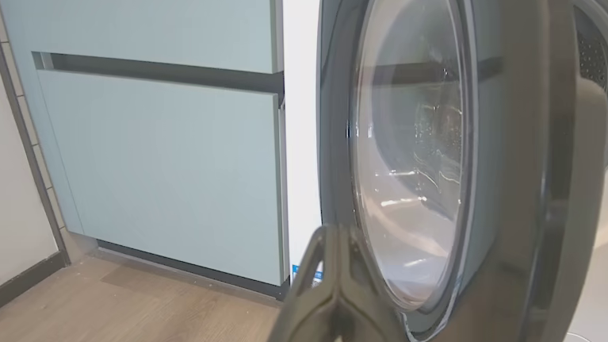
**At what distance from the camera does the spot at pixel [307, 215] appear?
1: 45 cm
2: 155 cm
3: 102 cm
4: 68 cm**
4

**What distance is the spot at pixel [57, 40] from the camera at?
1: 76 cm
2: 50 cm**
1

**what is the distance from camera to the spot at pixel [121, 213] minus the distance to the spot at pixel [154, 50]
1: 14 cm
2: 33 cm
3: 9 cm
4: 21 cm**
4

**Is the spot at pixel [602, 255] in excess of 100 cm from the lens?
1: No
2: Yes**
1

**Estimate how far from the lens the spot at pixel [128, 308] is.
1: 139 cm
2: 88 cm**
2

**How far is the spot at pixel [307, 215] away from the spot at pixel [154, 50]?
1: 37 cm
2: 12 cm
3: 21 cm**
1

